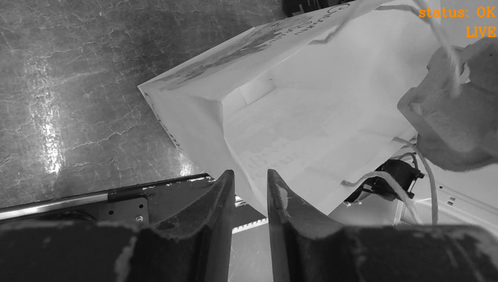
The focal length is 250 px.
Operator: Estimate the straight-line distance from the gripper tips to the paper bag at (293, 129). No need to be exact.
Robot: Approximately 17 cm
